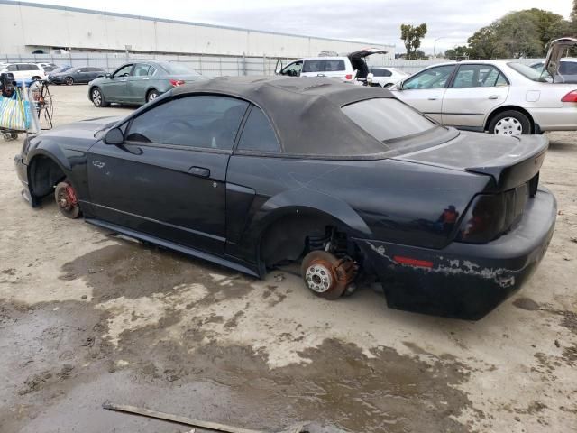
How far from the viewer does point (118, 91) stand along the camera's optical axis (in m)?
14.5

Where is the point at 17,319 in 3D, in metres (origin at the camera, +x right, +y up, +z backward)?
(-1.74, -0.66, -3.05)

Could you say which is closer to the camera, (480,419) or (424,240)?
(480,419)

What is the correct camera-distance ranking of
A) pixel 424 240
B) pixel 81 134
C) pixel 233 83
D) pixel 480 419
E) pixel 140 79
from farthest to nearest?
pixel 140 79 > pixel 81 134 > pixel 233 83 > pixel 424 240 > pixel 480 419

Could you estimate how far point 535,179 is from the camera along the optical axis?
319 cm

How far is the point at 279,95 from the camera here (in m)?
3.24

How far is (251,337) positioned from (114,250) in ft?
6.08

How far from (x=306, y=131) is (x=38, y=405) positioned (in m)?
2.11

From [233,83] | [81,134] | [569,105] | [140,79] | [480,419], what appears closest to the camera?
[480,419]

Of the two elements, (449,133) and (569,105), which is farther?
(569,105)

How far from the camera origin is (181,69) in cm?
1402

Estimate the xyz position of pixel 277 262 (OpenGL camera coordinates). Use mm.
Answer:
(-80, -330, -3371)

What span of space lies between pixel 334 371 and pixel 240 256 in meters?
1.12

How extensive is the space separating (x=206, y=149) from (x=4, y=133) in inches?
326

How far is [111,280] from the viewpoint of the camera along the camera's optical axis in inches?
140

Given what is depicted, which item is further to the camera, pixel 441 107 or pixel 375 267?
pixel 441 107

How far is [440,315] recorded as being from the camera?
106 inches

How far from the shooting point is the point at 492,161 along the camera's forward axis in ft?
8.75

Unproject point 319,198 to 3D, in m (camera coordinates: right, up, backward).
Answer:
(0.18, 0.11, -2.81)

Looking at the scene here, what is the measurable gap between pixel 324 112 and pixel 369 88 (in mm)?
762

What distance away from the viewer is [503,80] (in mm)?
7949

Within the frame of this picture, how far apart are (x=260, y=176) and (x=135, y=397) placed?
4.81 ft

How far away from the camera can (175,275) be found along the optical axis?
11.8 feet
